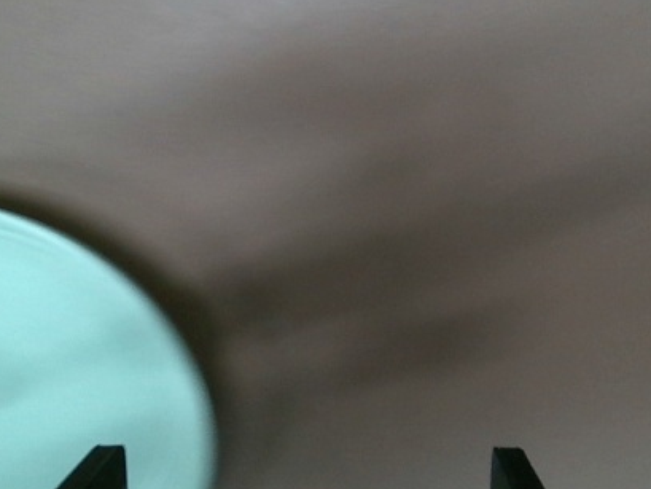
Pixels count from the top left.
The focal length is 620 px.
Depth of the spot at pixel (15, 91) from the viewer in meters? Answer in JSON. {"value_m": 0.225}
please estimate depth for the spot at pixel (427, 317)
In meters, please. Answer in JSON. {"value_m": 0.257}
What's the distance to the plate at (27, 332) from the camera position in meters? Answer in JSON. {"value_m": 0.252}
